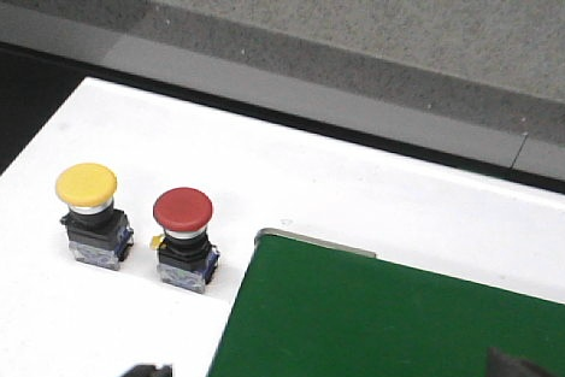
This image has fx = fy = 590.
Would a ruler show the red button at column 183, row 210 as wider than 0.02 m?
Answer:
yep
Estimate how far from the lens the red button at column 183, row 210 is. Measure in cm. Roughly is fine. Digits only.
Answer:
39
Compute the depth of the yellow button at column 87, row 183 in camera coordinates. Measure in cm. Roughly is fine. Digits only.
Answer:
39
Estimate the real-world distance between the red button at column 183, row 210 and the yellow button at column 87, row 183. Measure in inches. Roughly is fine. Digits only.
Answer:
3
